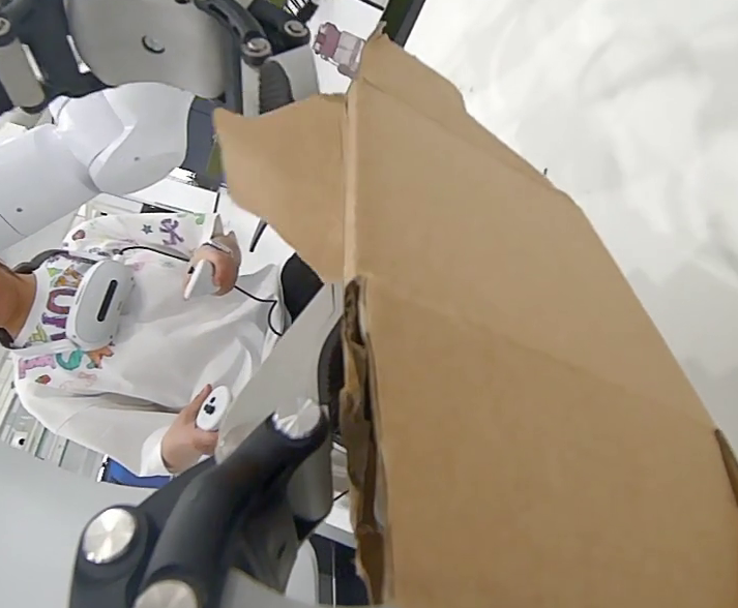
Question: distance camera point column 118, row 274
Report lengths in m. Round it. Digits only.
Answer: 0.87

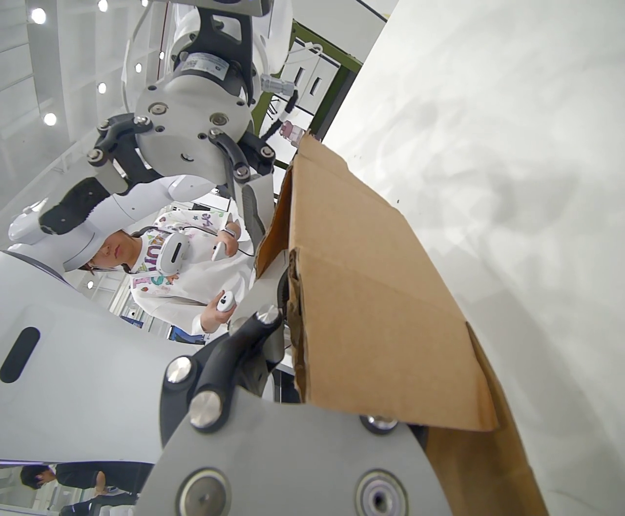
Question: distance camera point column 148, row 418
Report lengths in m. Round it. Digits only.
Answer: 0.35

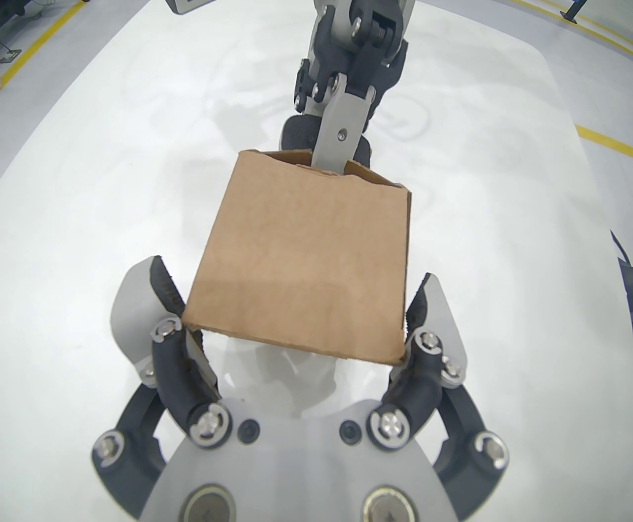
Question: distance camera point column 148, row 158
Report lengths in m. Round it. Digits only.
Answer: 0.20

